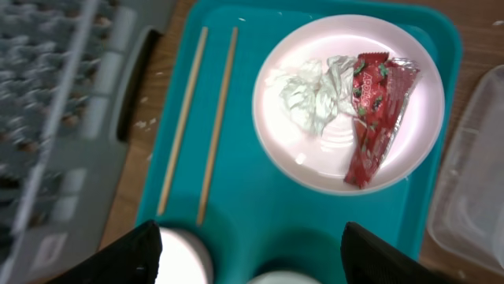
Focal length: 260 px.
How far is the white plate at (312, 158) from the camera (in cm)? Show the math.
Real size ≈ 18.6 cm
Edges: (253, 104), (443, 104)
Size in pixels = 443 - 253 = 190 px
Depth = focal length * real size / size in pixels = 260 * 18.6 / 190 = 25.5 cm
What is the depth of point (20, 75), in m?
0.371
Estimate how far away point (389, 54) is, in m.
0.250
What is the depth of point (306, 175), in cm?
27.1
